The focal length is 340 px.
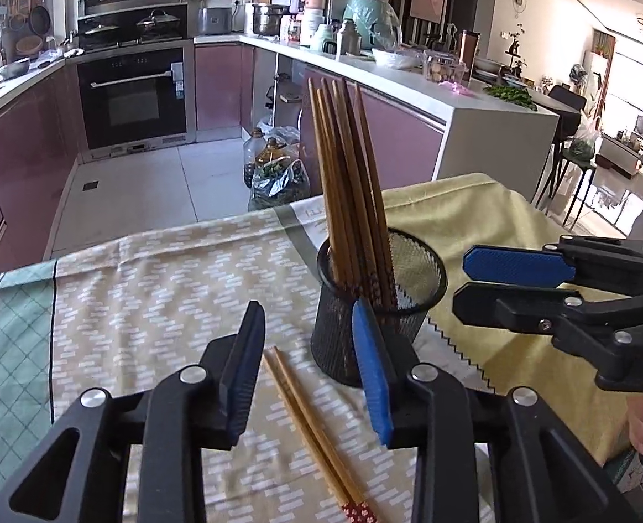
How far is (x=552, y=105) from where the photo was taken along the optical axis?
5.277ft

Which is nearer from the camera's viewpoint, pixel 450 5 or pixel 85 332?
pixel 85 332

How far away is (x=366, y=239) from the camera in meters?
0.242

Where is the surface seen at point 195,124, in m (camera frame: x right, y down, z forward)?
(-0.909, -0.973, 2.190)

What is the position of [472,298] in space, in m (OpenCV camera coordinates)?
(0.060, 0.016, 0.125)

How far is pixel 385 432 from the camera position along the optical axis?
0.072m

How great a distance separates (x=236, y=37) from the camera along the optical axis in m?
1.887

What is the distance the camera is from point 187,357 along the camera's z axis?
255 millimetres

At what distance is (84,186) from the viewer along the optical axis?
171.3 cm

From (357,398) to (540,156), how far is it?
3.676 feet

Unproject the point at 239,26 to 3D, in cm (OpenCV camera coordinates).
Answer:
(-61.5, -175.1, 206.8)

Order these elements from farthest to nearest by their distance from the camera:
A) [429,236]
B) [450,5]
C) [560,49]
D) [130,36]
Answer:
[560,49]
[450,5]
[130,36]
[429,236]

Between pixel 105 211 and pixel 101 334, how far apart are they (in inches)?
65.22

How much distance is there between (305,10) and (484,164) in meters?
1.373

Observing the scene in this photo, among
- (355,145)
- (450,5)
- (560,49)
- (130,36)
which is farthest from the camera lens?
(560,49)

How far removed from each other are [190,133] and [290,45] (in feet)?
3.767

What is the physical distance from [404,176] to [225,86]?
1.805 meters

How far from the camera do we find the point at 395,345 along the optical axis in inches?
3.81

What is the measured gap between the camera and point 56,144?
57.33 inches

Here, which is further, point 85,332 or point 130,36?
point 130,36

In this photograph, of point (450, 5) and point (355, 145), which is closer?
point (355, 145)

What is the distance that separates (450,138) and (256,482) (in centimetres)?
75.7

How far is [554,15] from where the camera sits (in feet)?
11.203
